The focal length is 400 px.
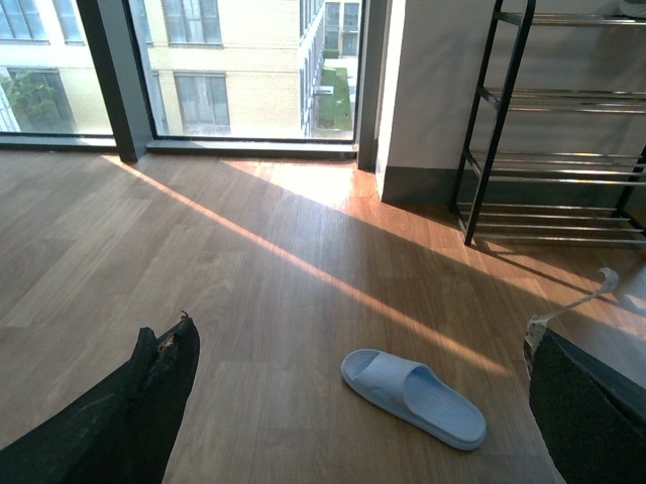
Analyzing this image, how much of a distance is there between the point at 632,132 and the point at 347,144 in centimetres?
87.5

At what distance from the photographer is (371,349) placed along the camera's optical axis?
2.450 ft

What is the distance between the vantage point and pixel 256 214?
116.9 centimetres

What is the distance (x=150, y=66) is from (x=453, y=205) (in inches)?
46.36

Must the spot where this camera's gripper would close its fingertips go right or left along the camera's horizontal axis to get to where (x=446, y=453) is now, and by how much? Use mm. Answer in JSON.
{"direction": "right", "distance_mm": 176}

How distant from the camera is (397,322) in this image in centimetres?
80.2

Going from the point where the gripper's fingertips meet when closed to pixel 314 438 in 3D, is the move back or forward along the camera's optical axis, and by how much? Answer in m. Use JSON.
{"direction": "forward", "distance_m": 0.505}

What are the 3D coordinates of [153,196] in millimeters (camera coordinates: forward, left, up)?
(1273, 533, 163)

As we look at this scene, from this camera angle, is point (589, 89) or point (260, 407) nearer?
point (260, 407)

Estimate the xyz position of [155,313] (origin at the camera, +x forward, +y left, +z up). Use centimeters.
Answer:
(82.3, 34.1, -13.5)

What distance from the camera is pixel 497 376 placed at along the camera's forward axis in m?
0.699

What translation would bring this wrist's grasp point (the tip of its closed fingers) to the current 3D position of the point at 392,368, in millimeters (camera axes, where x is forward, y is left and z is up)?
(550, -105, -175)

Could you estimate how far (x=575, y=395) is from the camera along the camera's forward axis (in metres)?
0.080

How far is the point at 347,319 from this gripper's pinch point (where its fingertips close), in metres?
0.720

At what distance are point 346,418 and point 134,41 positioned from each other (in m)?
1.424

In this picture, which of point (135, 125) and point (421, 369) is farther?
point (135, 125)

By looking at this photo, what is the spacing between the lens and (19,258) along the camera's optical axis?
98.6 cm

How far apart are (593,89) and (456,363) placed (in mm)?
784

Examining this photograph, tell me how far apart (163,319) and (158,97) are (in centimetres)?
104.4

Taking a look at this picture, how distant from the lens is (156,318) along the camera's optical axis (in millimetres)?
808

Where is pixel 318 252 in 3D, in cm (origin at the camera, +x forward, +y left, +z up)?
(100.1, 0.9, -1.3)

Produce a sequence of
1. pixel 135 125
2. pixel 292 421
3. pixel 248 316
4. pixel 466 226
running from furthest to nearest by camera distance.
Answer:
pixel 135 125 > pixel 466 226 > pixel 248 316 > pixel 292 421

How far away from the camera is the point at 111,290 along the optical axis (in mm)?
882

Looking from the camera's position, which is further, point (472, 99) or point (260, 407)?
point (472, 99)

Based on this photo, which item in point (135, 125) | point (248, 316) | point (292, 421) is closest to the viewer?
point (292, 421)

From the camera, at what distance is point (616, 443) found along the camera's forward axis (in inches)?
2.82

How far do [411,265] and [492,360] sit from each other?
0.298 m
